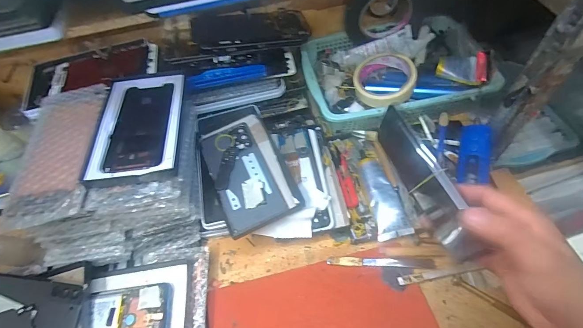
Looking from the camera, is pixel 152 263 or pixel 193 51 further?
pixel 193 51

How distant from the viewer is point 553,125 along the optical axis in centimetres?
61.3

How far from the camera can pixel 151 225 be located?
0.380 m

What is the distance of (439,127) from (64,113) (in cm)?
51.1

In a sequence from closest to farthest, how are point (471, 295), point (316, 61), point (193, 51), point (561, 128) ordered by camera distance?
point (471, 295)
point (193, 51)
point (316, 61)
point (561, 128)

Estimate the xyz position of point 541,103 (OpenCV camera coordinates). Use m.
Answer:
(0.476, -0.116, 0.621)

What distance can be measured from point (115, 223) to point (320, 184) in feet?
0.865

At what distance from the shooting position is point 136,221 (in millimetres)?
369

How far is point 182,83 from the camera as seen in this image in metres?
0.398

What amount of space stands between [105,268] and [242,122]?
0.882 ft

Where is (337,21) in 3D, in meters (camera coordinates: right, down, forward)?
(0.075, -0.236, 0.521)

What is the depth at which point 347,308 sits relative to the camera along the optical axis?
1.219 ft

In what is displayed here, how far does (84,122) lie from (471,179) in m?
0.483

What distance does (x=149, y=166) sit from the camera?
32.8cm

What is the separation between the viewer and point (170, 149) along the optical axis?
333mm

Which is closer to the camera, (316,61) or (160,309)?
(160,309)

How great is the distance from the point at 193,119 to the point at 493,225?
0.375 metres

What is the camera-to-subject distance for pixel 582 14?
28.9 centimetres

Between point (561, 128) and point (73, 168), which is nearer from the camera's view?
point (73, 168)

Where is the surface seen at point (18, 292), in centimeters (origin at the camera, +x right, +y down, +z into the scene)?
(-32.1, 15.1, 35.5)

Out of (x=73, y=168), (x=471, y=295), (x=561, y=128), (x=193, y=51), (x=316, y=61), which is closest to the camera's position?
(x=73, y=168)

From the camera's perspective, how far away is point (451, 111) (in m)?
0.515

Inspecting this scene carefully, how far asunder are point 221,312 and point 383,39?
0.479 meters
